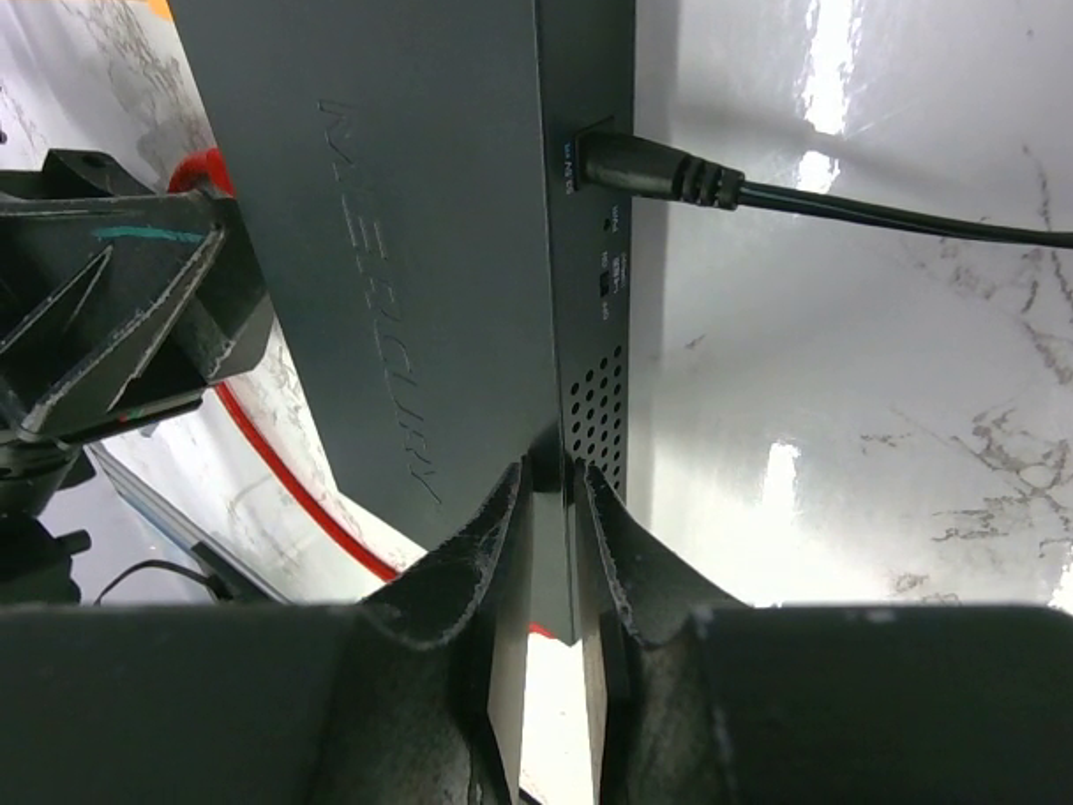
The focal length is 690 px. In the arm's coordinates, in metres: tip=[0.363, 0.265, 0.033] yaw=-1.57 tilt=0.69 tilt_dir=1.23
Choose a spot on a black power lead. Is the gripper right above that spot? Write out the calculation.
Black power lead: pixel (622, 161)
Where the gripper would land: (552, 479)
Error right in the picture ~ 0.011 m
Error up in the picture ~ 0.070 m
Picture right, in the arm's axes = (cos(yaw), sin(yaw)) = (cos(-1.57), sin(-1.57)) = (0.001, -1.000)
Picture up, in the arm's axes = (-sin(yaw), cos(yaw)) = (1.000, 0.001)
Move = error right * picture right + error up * picture up = 0.011 * (0.001, -1.000) + 0.070 * (1.000, 0.001) = (0.070, -0.011) m
Target = tip + move = (0.363, 0.265) + (0.070, -0.011) = (0.433, 0.254) m
Length of the move = sqrt(0.070**2 + (-0.011)**2) = 0.071 m
Lined up (within 0.02 m)? 0.071 >= 0.02, so no
